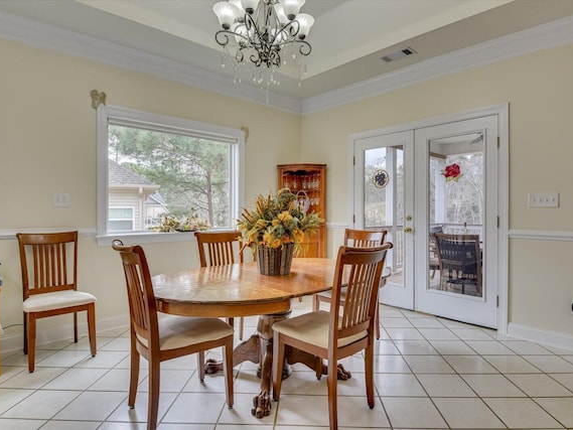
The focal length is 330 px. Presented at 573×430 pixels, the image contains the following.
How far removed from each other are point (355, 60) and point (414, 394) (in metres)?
3.05

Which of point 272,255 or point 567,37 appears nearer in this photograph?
point 272,255

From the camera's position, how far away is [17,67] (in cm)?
276

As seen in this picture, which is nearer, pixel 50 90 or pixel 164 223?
pixel 50 90

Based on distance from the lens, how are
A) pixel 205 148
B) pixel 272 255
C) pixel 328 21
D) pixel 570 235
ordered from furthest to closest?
pixel 205 148 > pixel 328 21 > pixel 570 235 > pixel 272 255

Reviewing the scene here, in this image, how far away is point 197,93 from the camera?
3.78 meters

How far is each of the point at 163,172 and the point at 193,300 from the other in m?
2.40

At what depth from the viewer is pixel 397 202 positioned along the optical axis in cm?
378

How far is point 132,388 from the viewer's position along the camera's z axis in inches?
74.7

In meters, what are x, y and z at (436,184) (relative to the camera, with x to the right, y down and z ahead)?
(1.59, -0.32, 3.44)

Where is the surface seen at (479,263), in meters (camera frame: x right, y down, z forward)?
(1.87, 0.47, 3.14)

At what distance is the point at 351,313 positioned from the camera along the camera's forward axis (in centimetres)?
177

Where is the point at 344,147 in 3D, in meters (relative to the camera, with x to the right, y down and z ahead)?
(0.77, -0.88, 4.31)

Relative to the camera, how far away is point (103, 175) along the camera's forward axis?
3.16 metres

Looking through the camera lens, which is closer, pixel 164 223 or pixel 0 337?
pixel 0 337

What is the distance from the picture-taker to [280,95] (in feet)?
14.6

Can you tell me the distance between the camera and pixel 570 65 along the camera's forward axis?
261 cm

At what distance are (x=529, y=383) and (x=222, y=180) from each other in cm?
349

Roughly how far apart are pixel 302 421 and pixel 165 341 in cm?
85

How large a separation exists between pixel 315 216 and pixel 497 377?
168 centimetres

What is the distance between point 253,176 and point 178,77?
1421 millimetres

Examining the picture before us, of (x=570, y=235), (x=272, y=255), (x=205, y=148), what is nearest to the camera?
(x=272, y=255)

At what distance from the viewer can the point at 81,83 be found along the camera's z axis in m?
3.03
